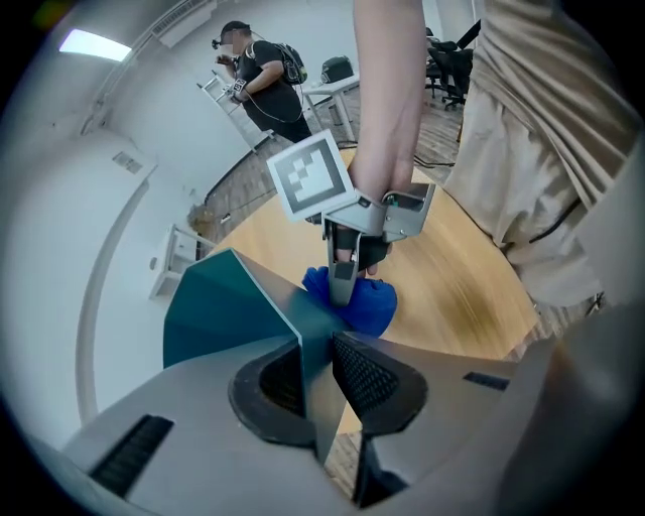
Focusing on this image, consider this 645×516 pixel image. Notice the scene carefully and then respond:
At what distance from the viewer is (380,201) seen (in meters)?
0.145

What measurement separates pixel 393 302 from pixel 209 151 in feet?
13.541

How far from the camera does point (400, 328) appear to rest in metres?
0.301

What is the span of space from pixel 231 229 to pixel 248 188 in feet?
2.608

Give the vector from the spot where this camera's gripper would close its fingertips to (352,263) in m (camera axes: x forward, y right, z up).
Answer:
(0.051, 0.022, 0.047)

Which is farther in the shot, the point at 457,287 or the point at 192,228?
the point at 192,228

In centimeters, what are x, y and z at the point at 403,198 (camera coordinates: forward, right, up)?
(14.7, 8.5, 6.4)

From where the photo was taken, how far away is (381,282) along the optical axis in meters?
0.204

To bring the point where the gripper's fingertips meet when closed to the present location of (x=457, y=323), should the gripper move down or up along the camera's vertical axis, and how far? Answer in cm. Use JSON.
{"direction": "down", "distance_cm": 9.0}

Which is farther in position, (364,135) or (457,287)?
(457,287)

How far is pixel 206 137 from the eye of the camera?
217.7 centimetres

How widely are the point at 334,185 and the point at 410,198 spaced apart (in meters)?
0.087

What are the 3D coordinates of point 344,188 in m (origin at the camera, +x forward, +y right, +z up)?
(0.121, 0.017, 0.058)

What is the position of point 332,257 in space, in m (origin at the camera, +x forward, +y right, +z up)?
(0.162, 0.008, 0.000)

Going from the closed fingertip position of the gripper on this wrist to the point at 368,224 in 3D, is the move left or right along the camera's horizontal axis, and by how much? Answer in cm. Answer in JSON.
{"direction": "right", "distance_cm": 3.1}

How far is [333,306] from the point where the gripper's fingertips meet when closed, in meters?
0.091

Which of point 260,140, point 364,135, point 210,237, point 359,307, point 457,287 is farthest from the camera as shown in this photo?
point 260,140

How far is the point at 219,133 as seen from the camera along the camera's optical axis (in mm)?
2263

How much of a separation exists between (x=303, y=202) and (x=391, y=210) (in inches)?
3.43

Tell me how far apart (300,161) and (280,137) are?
369.0 centimetres

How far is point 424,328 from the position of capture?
0.922ft

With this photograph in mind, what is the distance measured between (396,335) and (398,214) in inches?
10.99

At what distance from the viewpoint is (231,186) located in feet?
8.921

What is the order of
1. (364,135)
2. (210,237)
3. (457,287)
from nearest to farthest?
(364,135), (457,287), (210,237)

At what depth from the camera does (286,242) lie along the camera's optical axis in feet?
1.661

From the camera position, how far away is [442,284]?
0.964ft

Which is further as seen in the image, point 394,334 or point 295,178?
point 394,334
